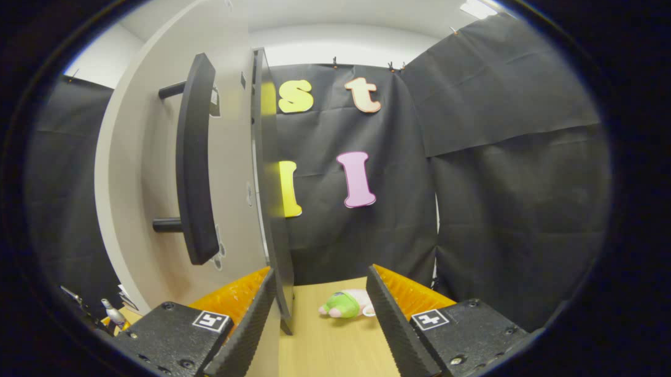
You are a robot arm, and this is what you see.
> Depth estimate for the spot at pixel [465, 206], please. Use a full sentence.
Relative to the camera, the spot at pixel [465, 206] sits at a depth of 80.3 cm.
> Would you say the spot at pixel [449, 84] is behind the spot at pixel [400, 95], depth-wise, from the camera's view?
Nope.
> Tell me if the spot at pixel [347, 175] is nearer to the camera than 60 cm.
Nope.
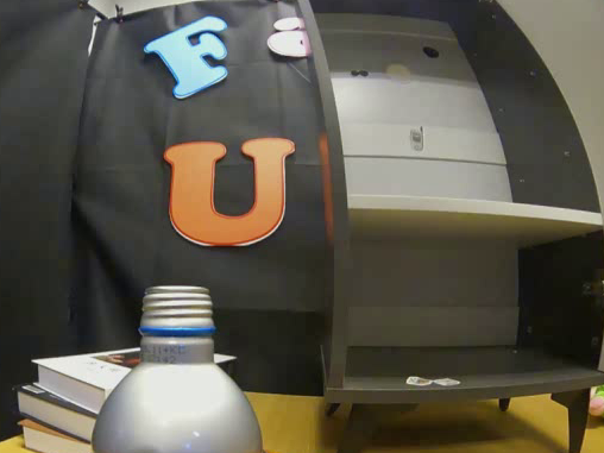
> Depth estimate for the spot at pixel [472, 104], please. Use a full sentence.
Relative to the camera, the spot at pixel [472, 104] sits at a depth of 69.3 cm.
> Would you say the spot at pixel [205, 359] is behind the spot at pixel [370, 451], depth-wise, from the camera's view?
Nope.
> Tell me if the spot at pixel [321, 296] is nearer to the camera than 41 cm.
Nope.
